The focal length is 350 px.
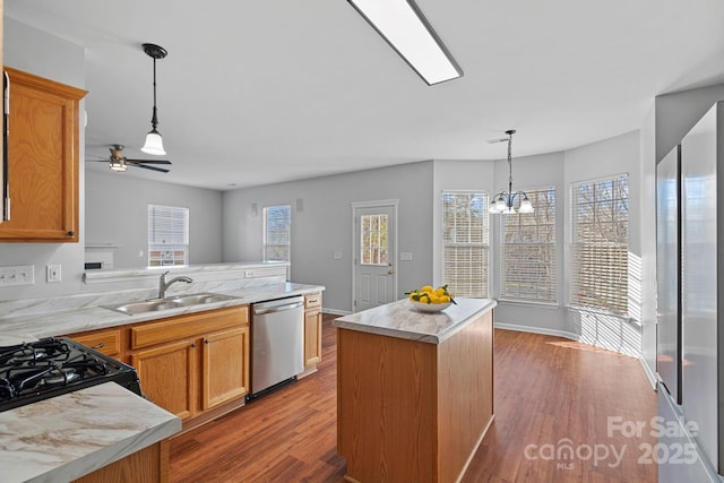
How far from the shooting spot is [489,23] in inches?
84.5

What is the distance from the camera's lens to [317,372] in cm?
370

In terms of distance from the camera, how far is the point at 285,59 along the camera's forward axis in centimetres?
260

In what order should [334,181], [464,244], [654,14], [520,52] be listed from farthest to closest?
[334,181] > [464,244] > [520,52] > [654,14]

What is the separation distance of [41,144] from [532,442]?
3.64 metres

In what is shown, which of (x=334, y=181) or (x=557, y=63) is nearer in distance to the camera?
(x=557, y=63)

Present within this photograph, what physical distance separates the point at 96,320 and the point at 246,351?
1132 millimetres

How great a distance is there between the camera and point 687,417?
4.49ft

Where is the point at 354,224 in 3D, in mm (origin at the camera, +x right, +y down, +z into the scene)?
(-134, -309, 6434)

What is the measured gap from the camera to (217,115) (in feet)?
12.4

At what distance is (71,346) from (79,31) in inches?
78.1

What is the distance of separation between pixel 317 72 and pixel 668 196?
2.41 meters

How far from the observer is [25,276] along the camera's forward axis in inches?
83.8

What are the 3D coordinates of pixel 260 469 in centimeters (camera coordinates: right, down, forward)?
(-61, 138, 212)

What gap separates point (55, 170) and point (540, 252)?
18.2 ft

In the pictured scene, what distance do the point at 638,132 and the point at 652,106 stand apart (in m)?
0.88

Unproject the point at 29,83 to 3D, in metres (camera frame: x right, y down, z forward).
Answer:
(-1.89, -0.90, 2.01)

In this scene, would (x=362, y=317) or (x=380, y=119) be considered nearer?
(x=362, y=317)

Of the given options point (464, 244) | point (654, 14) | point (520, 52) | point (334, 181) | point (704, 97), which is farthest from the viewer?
point (334, 181)

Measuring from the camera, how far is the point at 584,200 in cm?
486

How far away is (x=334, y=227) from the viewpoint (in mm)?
6727

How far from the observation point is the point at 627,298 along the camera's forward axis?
14.2 feet

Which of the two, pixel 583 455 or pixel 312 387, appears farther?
pixel 312 387
